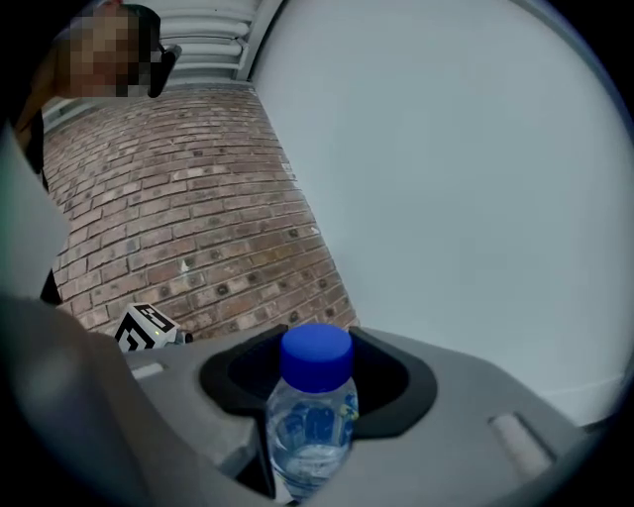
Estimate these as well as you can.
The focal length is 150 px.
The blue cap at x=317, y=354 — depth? about 0.080 m
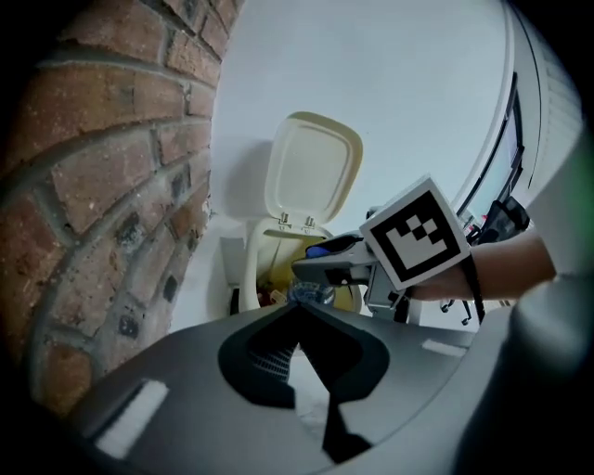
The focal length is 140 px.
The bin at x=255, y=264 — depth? about 0.230 m
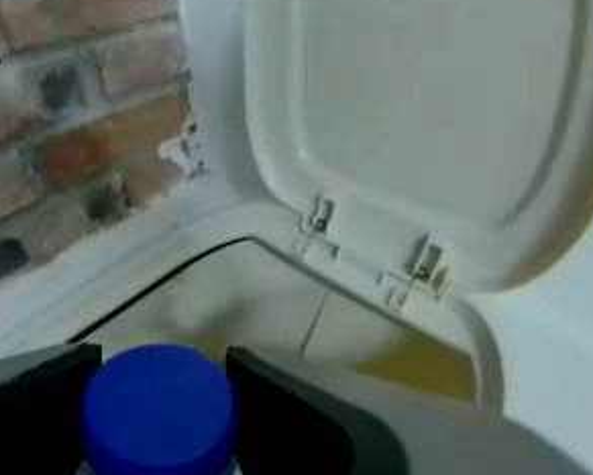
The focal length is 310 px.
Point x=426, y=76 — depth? about 0.144 m
